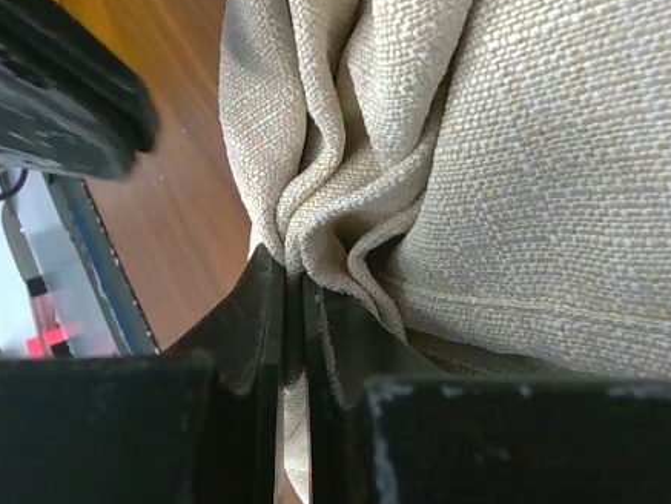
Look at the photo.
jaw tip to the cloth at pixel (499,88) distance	8 centimeters
